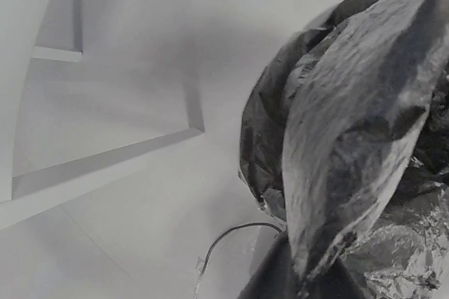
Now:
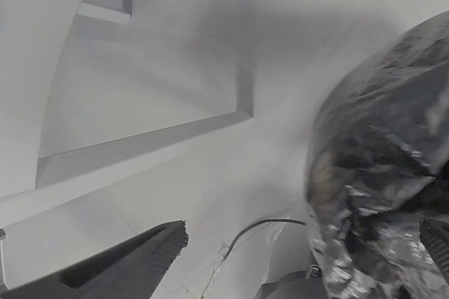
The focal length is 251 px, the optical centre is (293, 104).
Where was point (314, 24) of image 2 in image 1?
[247, 39]
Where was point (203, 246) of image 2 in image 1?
[181, 266]
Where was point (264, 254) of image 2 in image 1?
[239, 261]
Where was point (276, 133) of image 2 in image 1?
[228, 143]
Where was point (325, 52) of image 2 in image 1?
[260, 62]
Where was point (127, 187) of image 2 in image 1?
[100, 219]
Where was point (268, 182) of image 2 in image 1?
[228, 190]
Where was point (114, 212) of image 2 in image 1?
[92, 246]
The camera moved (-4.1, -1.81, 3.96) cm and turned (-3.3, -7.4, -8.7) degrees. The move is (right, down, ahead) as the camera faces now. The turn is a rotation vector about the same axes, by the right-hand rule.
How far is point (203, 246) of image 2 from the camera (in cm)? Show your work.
Same point in image 1: (181, 266)
Lens distortion: too large to triangulate
Depth by eye ≈ 49.6 cm
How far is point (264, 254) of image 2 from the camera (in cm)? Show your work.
Same point in image 1: (239, 261)
Lens distortion: too large to triangulate
Depth by eye ≈ 46.5 cm
